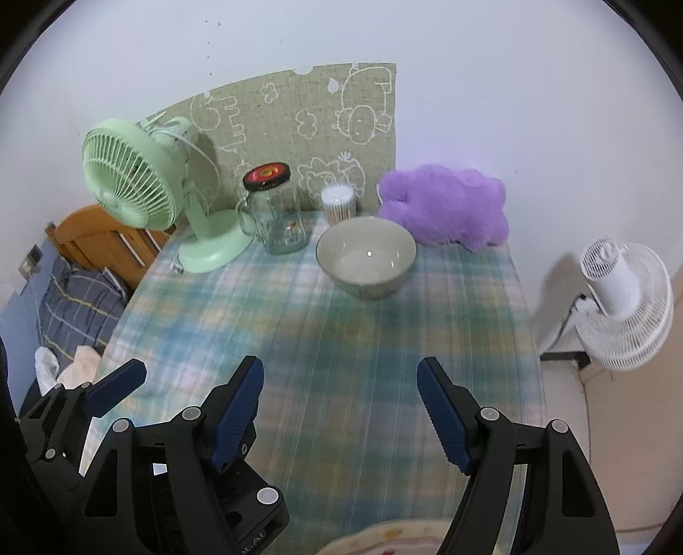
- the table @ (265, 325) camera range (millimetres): 350
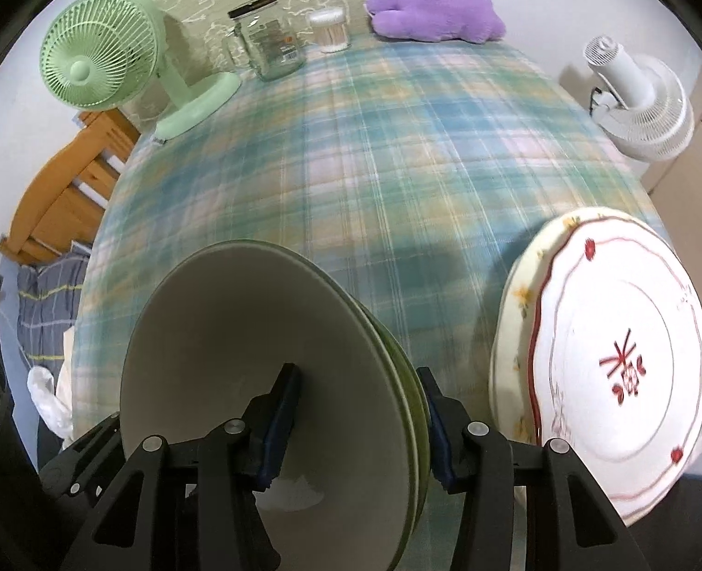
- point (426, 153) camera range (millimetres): 219
